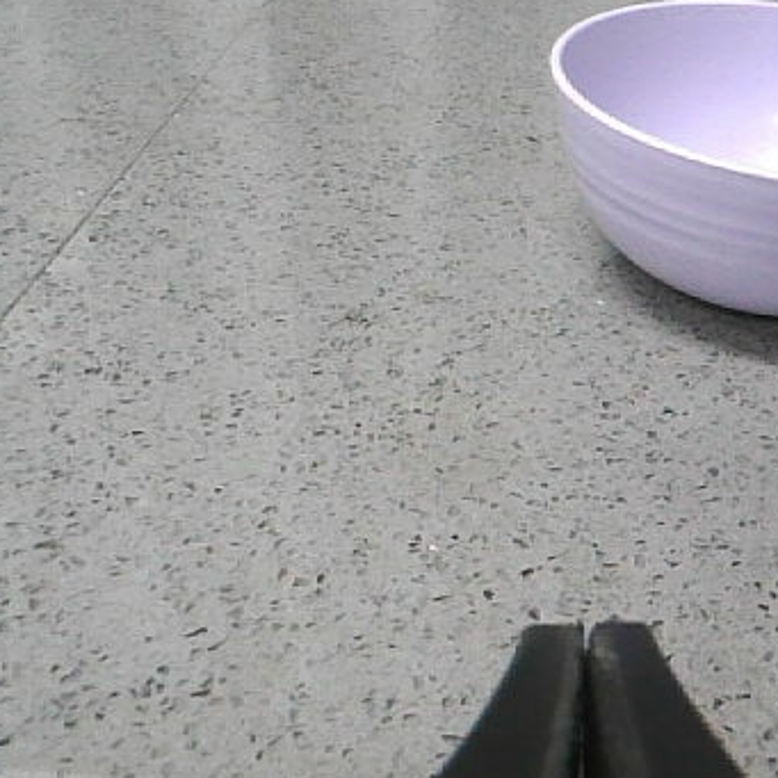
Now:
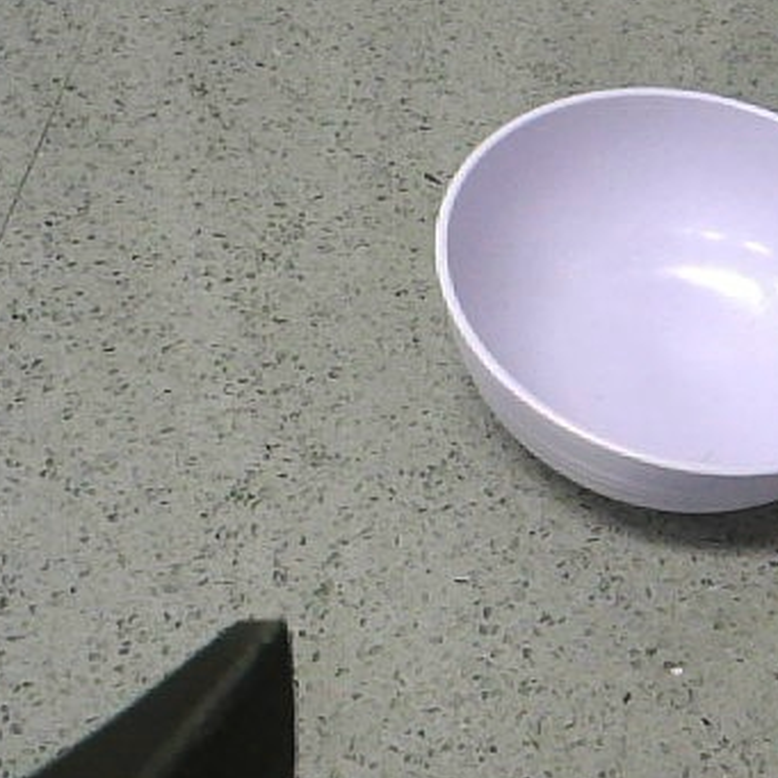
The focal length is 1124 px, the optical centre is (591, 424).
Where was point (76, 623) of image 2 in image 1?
[190, 394]
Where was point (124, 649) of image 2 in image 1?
[235, 413]
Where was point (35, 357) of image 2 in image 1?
[162, 227]
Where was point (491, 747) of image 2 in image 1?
[619, 498]
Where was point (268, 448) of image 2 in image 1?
[381, 290]
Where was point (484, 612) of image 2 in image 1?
[603, 404]
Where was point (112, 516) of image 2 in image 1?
[228, 328]
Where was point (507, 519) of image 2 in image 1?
[621, 344]
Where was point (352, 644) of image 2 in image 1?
[468, 420]
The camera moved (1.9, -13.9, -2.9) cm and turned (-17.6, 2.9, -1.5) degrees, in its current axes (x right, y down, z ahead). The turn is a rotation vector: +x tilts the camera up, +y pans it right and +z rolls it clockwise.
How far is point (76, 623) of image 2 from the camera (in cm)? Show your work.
Match in image 1: (190, 394)
Lens distortion: small
Without the rotation = (190, 394) rotated by (17.6, -2.9, 1.5) degrees = (103, 17)
Shift in y = 17 - 623 = -606 px
Pixels from centre = 17 - 424 = -407 px
Depth = (focal length * move down - pixels from centre * move ahead) / shift = (1124 * (-13.9) - (-407) * (-2.9)) / (-606) = (-15623.6 - 1180.3) / (-606) = -16803.9 / (-606) = 27.7 cm
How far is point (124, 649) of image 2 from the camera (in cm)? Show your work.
Match in image 1: (235, 413)
Lens distortion: small
Without the rotation = (235, 413) rotated by (17.6, -2.9, 1.5) degrees = (155, 41)
Shift in y = 41 - 649 = -608 px
Pixels from centre = 41 - 424 = -383 px
Depth = (focal length * move down - pixels from centre * move ahead) / shift = (1124 * (-13.9) - (-383) * (-2.9)) / (-608) = (-15623.6 - 1110.7) / (-608) = -16734.3 / (-608) = 27.5 cm
